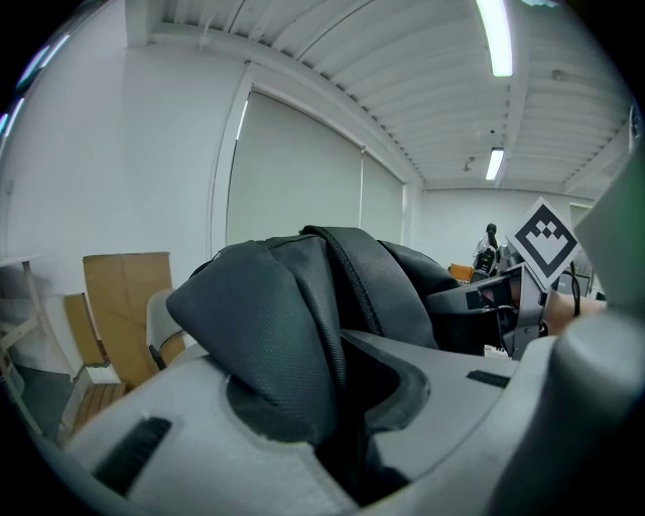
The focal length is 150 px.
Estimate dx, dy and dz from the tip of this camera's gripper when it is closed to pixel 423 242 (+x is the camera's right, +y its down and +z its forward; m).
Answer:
(2.445, -0.428, 3.156)

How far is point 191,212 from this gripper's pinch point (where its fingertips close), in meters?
1.101

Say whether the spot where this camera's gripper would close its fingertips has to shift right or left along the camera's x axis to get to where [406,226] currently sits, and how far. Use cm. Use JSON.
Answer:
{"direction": "right", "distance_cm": 182.0}

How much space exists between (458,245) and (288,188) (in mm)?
3708

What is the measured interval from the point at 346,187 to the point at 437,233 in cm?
273.8

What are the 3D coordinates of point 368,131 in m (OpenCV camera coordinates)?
(0.619, -1.696, 1.644)

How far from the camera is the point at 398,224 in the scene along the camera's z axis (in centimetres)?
291.2

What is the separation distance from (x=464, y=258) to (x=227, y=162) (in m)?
4.338

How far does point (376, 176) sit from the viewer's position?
2.192m

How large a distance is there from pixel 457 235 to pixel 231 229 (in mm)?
4132

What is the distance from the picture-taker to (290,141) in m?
1.233

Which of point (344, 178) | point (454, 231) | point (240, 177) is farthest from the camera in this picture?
point (454, 231)

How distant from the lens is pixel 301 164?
135.9cm

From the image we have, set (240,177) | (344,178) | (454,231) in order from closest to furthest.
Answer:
(240,177), (344,178), (454,231)

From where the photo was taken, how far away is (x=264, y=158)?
3.680ft

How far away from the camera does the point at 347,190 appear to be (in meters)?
1.810

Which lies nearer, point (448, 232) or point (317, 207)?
point (317, 207)

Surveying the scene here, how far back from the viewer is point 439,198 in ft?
9.574

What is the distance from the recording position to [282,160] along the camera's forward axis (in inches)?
48.41

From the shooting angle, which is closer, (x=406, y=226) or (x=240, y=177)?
(x=240, y=177)

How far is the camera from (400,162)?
2.266 m

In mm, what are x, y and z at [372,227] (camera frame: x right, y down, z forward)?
(784, -479, 2282)

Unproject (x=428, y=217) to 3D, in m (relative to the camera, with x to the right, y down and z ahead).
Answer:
(2.553, -0.976, 3.143)

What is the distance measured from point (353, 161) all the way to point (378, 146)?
571mm

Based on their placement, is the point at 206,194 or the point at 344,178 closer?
the point at 206,194

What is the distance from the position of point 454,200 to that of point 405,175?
1.378 meters
